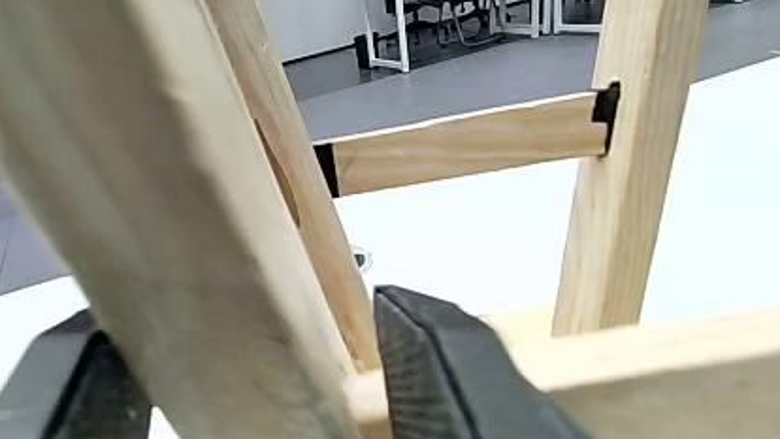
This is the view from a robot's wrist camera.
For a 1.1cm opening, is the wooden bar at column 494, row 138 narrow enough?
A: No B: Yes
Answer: A
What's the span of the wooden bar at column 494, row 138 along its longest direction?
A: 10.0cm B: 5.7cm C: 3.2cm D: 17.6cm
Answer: A
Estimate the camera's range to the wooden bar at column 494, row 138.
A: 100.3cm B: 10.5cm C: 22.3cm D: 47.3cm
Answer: C
